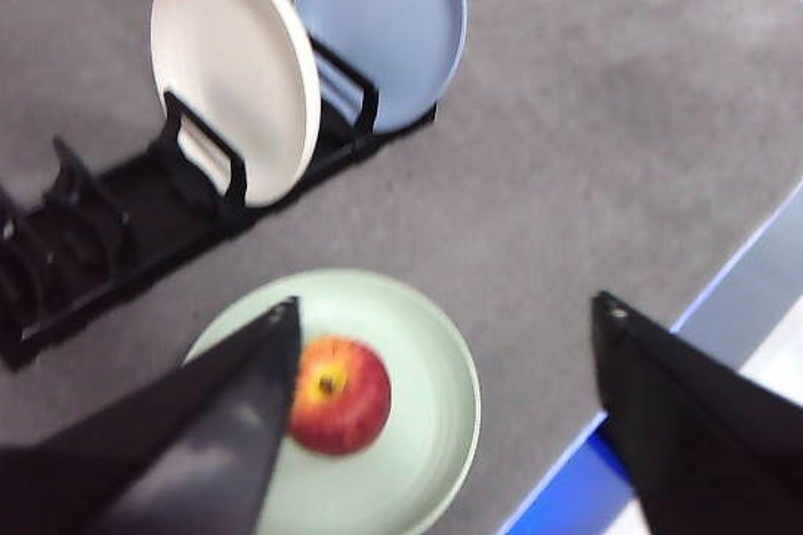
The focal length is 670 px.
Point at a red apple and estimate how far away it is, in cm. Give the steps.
Location: (342, 387)
Edge pixels: (333, 454), (352, 341)
Span in the image = sqrt((352 - 333)^2 + (454 - 341)^2) = 115 px
Actual span: about 6.8 cm
Depth = focal length * actual span / span in the image = 670 * 6.8 / 115 = 39.6 cm
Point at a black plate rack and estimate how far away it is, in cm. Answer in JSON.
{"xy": [46, 265], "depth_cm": 48.8}
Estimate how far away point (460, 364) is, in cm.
47.5
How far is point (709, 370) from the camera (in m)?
0.098
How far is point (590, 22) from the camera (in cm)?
79.9
